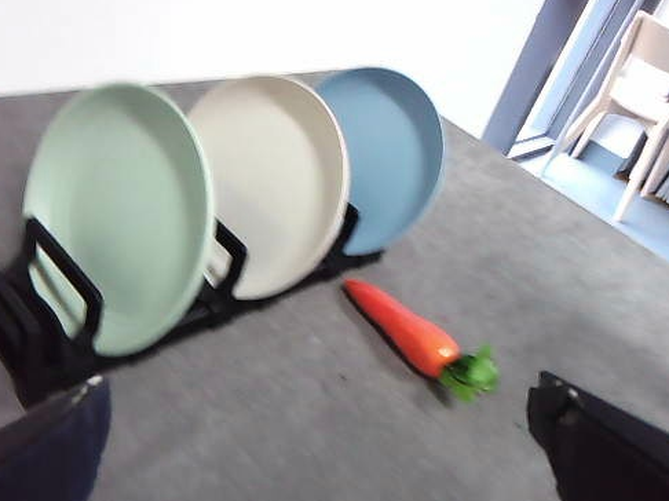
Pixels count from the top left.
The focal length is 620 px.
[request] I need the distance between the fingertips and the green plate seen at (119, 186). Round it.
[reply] About 0.41 m
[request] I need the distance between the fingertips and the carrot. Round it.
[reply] About 0.45 m
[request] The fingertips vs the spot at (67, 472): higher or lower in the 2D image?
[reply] Higher
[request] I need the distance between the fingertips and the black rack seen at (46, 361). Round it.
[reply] About 0.38 m
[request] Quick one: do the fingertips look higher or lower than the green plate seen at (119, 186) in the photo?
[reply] Lower
